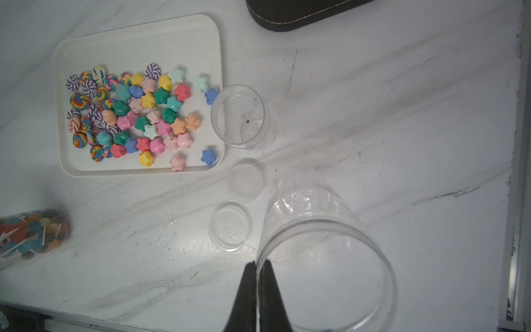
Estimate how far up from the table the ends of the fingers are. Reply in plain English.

I'd estimate 7.4 in.

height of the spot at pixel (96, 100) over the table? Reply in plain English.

Its height is 0.0 in.

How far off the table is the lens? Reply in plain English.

It's 11.0 in up.

